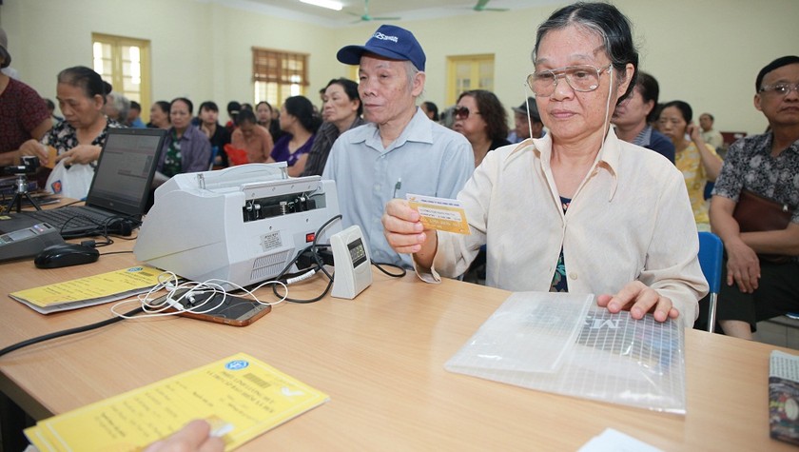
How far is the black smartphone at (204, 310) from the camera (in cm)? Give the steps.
Edges: (157, 298), (261, 317)
Physical size across the line of sight: about 21.8 cm
Size in pixels = sqrt((261 - 157)^2 + (317 - 298)^2) = 106 px
Focal length: about 500 px
Depth = focal length * physical size / size in pixels = 500 * 21.8 / 106 = 102.8 cm
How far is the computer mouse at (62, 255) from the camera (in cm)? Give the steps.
Edges: (34, 260), (98, 251)
Physical size across the line of sight: about 17.3 cm
Size in pixels = sqrt((98 - 34)^2 + (260 - 251)^2) = 65 px
Depth = focal length * physical size / size in pixels = 500 * 17.3 / 65 = 133.1 cm
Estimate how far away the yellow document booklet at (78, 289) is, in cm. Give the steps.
Edges: (23, 304), (167, 274)
Physical size across the line of sight: about 32.9 cm
Size in pixels = sqrt((167 - 23)^2 + (304 - 274)^2) = 147 px
Depth = focal length * physical size / size in pixels = 500 * 32.9 / 147 = 111.9 cm
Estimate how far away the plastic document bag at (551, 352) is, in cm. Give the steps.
Edges: (445, 364), (686, 405)
Physical size across the line of sight: about 39.6 cm
Size in pixels = sqrt((686 - 445)^2 + (405 - 364)^2) = 244 px
Depth = focal length * physical size / size in pixels = 500 * 39.6 / 244 = 81.1 cm
